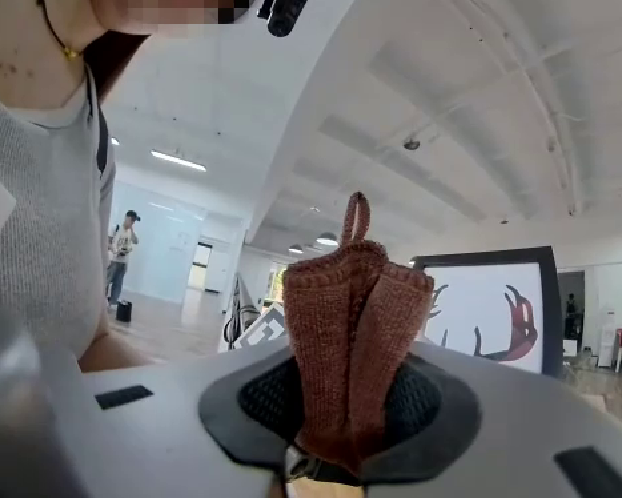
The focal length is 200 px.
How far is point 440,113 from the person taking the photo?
85.13 inches

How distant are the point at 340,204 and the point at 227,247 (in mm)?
5599

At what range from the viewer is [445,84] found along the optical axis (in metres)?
1.71

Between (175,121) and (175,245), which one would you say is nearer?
(175,121)

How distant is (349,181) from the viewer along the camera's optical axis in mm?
4778

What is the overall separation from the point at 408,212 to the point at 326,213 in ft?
9.06

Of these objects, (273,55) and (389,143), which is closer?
(273,55)

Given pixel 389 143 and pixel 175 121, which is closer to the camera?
pixel 389 143

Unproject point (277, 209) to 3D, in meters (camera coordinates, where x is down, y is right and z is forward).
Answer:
(-1.465, -1.270, 7.536)

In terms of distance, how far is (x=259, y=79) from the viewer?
8.483 ft

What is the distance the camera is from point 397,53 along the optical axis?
158.3 centimetres

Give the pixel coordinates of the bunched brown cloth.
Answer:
(352, 318)

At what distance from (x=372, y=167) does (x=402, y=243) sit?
15.016 ft

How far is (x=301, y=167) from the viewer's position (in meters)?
4.65

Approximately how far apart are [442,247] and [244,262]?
26.730ft

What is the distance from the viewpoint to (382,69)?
6.106 feet

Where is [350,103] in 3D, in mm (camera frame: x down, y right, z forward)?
(-2251, 556, 2619)

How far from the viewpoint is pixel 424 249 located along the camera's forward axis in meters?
6.79
